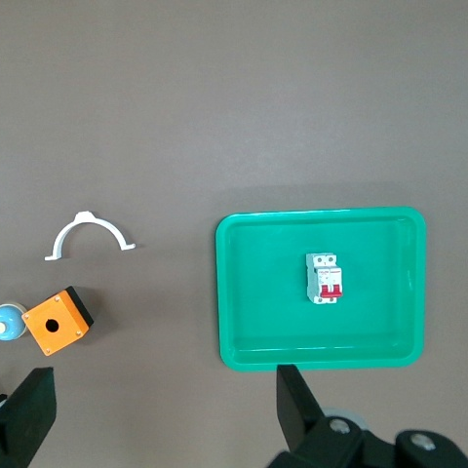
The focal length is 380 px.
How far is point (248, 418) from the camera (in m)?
0.658
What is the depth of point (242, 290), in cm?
63.7
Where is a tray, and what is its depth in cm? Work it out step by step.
Position in the image: (271, 326)
Edges: (218, 293), (423, 285)
Apparent span = √((423 − 218)² + (293 − 285)²) = 205 px
Physical span ≈ 32.9 cm
Depth = focal length × physical span ÷ apparent span = 380 × 32.9 ÷ 205 = 61.0 cm
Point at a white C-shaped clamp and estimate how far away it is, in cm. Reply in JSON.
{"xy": [85, 216], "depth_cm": 61.8}
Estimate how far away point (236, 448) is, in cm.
66.5
